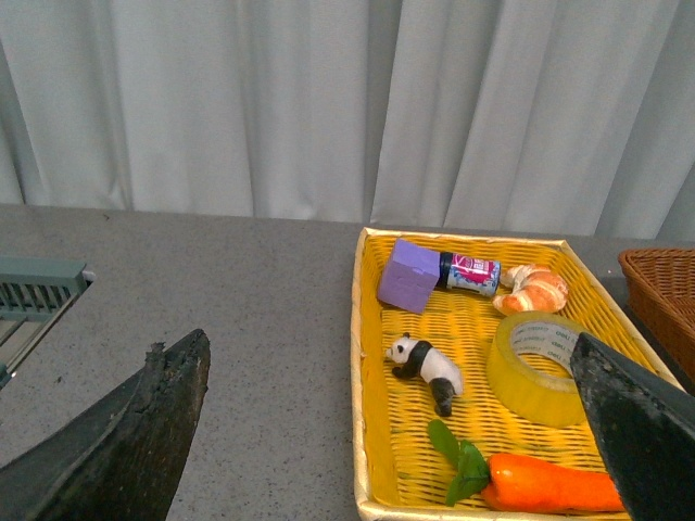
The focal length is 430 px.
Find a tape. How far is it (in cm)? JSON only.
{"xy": [544, 398], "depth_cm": 39.2}
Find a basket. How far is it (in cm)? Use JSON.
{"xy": [659, 274], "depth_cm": 58.5}
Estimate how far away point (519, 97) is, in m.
0.607
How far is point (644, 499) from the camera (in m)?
0.078
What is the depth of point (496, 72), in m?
0.582
